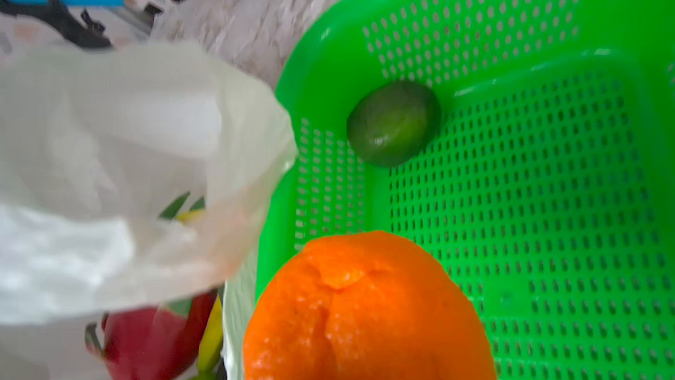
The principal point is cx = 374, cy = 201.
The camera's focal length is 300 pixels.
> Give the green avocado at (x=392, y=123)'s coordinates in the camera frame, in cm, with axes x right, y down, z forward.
1.4, -5.2, 22.2
